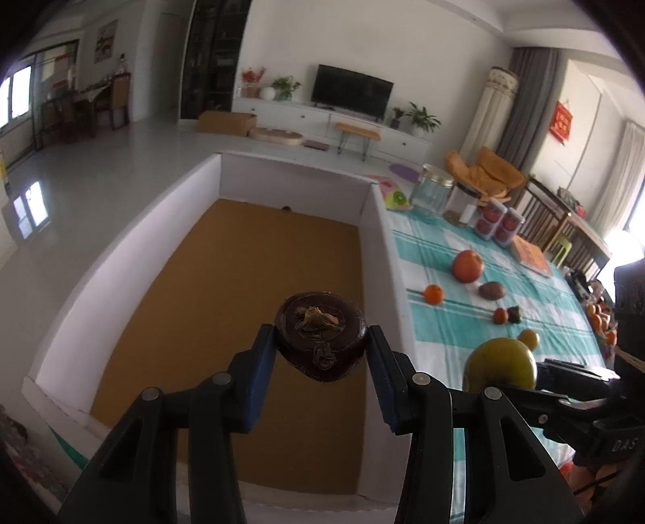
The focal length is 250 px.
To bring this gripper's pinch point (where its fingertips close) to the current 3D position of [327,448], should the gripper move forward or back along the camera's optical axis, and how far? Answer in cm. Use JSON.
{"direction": "forward", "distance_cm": 6.3}

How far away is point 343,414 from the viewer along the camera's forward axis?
0.224 metres

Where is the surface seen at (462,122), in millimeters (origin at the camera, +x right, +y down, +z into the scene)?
(1729, -1752, 2277)

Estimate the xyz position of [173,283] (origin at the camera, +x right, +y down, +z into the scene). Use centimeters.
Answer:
(-19.4, 2.1, 29.0)

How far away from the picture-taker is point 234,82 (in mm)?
2187

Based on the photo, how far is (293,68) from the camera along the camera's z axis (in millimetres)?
2161

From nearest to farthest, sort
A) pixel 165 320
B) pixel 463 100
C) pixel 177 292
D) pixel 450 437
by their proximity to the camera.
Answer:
pixel 450 437
pixel 165 320
pixel 177 292
pixel 463 100

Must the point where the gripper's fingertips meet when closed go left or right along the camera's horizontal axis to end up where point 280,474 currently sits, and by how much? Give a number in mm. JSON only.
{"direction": "left", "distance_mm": 35}

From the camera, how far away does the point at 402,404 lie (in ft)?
0.229

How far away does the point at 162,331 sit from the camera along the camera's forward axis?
0.240m

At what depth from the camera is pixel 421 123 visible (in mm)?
2322

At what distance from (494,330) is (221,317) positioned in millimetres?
453

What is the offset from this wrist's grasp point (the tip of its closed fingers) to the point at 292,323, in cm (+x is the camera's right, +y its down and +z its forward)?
(-1.3, -0.8, -1.7)

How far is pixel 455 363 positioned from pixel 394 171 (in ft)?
8.064

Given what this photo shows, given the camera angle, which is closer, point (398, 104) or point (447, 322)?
point (447, 322)

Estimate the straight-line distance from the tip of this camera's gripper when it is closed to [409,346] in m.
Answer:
0.103

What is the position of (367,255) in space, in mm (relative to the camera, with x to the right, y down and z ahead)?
(74, -17, 377)

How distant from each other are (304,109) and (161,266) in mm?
2696

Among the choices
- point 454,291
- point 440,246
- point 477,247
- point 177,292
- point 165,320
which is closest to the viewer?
point 165,320

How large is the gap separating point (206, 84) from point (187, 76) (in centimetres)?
32.7

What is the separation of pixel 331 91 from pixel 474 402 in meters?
3.005

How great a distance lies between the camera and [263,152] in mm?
2097

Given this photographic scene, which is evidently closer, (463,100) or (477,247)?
(477,247)

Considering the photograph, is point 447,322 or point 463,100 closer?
point 447,322

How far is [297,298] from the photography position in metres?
0.125

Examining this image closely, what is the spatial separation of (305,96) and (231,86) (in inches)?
35.55

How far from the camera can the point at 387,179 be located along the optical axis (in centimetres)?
62.3
